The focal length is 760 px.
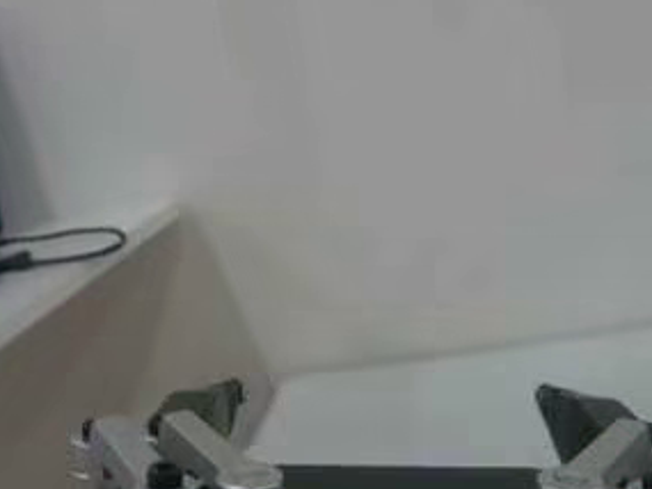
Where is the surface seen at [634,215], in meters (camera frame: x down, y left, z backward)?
(-0.026, -0.279, -0.663)

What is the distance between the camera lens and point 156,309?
2.629 feet

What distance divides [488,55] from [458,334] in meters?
0.267

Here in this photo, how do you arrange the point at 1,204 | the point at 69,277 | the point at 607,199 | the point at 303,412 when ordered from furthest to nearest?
the point at 1,204 → the point at 303,412 → the point at 607,199 → the point at 69,277

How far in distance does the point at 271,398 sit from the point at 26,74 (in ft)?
1.352

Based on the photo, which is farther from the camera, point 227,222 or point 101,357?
point 101,357

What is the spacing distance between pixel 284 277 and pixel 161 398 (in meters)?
0.206

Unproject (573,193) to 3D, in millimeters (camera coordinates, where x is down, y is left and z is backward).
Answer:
(-47, -224, -670)

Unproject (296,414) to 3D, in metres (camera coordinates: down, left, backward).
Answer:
(0.158, 0.027, -0.711)

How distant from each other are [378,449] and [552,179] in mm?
282

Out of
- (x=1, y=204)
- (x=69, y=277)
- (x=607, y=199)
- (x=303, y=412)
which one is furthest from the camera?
(x=1, y=204)

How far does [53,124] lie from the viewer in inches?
30.17

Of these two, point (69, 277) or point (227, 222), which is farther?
point (227, 222)

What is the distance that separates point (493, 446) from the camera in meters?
0.577

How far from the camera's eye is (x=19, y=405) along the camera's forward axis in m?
0.875

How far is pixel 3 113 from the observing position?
2.540 feet

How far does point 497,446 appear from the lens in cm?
57.6

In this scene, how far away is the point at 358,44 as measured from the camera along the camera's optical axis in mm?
676

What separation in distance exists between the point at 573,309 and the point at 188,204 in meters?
0.387

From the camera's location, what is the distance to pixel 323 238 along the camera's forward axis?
73.7 centimetres

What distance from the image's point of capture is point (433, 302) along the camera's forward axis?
73.0cm

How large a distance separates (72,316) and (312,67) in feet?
1.239
